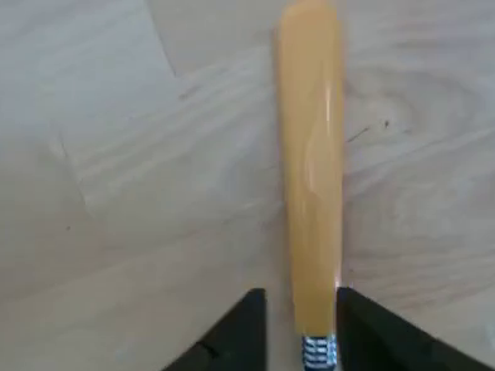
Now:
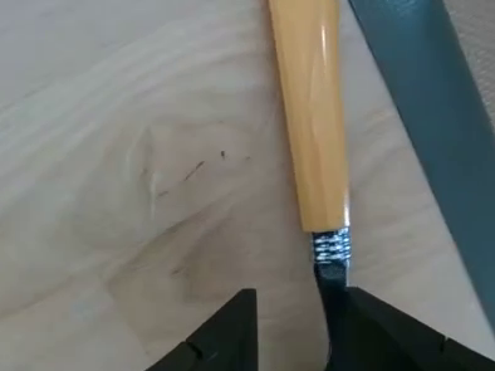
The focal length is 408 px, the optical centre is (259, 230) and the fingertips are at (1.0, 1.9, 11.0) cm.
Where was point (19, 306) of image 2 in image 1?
[187, 232]
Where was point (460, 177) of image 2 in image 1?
out of view
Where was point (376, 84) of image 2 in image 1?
out of view
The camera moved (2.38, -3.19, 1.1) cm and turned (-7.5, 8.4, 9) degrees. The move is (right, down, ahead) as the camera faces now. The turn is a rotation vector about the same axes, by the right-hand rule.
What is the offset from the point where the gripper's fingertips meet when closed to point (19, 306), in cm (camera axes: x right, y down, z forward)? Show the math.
Same point in image 1: (187, 232)
Lens distortion: small
Corrected for the turn = (187, 232) rotated by (7.5, -8.4, -9) degrees = (120, 194)
Shift in y = 194 - 306 = -112 px
Pixels from centre = 194 - 230 = -36 px
Depth = (focal length * move down - pixels from centre * move ahead) / shift = (408 * (-3.19) - (-36) * 1.1) / (-112) = (-1301.52 - (-39.6)) / (-112) = -1261.92 / (-112) = 11.3 cm
Right of the camera = (x - centre x) * depth / focal length = (19 - 259) * 11.3 / 408 = -6.6 cm
Down from the camera = (y - centre y) * depth / focal length = (306 - 230) * 11.3 / 408 = 2.1 cm
Offset = (right, down, depth) - fingertips = (-6.6, 2.1, 11.3) - (1.0, 1.9, 11.0) = (-7.6, 0.2, 0.3) cm
Is that point where the fingertips would close? no
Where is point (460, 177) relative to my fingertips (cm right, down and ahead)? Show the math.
Same point in image 1: out of view, so can't triangulate
Depth ~ 12.3 cm
Right of the camera = (x - centre x) * depth / focal length = (460 - 259) * 12.3 / 408 = 6.1 cm
Down from the camera = (y - centre y) * depth / focal length = (177 - 230) * 12.3 / 408 = -1.6 cm
Offset = (right, down, depth) - fingertips = (6.1, -1.6, 12.3) - (1.0, 1.9, 11.0) = (5.1, -3.5, 1.3) cm
Is that point where the fingertips would close? no
